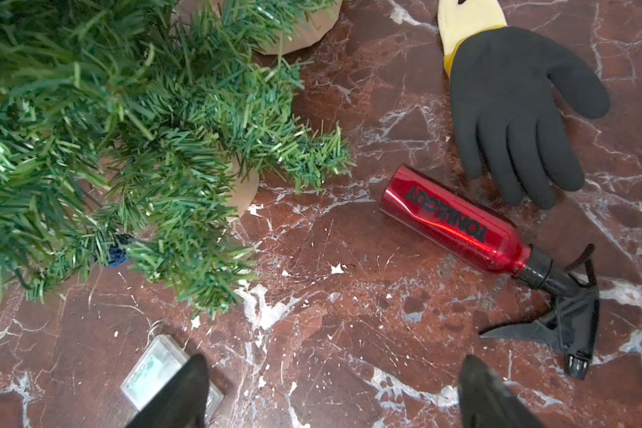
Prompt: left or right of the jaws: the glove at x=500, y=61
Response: right

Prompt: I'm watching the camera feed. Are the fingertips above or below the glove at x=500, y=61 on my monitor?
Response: below

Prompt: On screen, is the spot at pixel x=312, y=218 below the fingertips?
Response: no

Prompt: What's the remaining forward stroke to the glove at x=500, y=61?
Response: 282 mm

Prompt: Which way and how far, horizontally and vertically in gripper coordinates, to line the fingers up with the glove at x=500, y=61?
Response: 166 mm to the right, then 39 mm up

